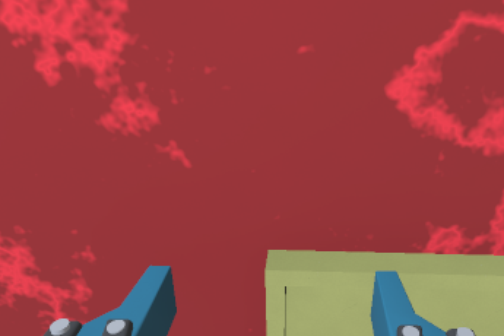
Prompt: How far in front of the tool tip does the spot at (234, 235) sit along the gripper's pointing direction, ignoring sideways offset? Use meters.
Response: 0.02 meters along the approach axis.

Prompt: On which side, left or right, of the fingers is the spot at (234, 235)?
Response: left

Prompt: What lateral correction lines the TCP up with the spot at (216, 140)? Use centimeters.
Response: That's 2 centimeters to the left.

